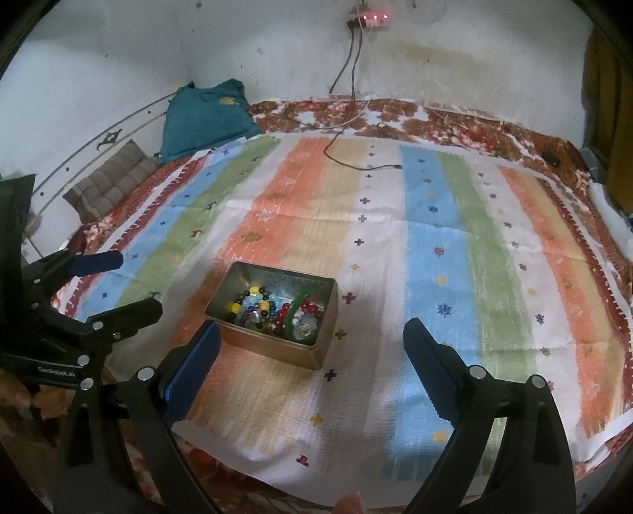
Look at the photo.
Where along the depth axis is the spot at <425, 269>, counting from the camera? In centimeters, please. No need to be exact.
35cm
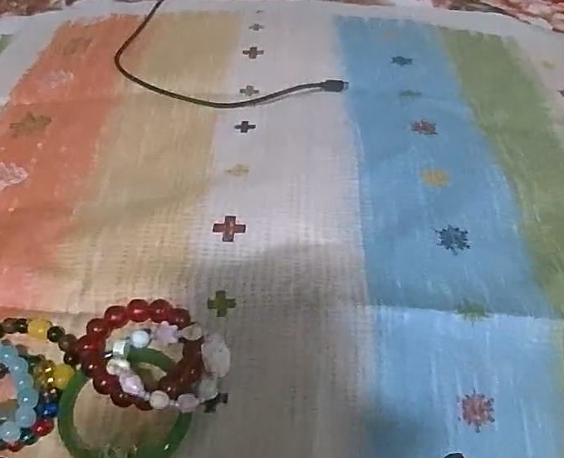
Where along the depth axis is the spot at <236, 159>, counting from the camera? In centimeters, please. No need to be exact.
37cm
